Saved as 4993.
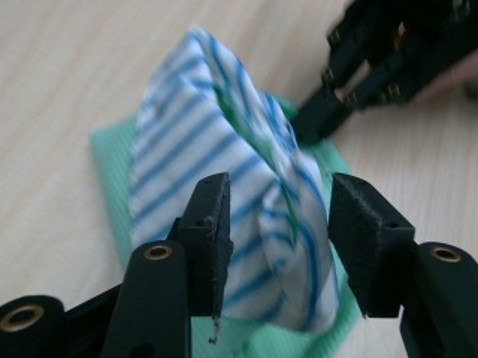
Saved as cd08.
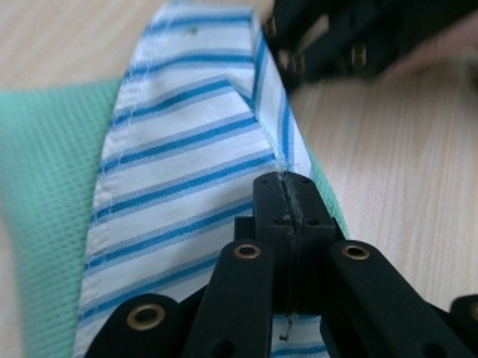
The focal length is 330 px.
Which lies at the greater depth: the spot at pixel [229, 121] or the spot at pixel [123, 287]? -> That would be the spot at pixel [229, 121].
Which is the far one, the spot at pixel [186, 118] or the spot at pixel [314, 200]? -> The farther one is the spot at pixel [186, 118].
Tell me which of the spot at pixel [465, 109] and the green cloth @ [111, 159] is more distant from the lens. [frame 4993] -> The spot at pixel [465, 109] lies farther out.
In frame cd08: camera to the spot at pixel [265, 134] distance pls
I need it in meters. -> About 0.134 m.
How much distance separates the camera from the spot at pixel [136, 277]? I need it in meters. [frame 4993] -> It's about 0.062 m away.
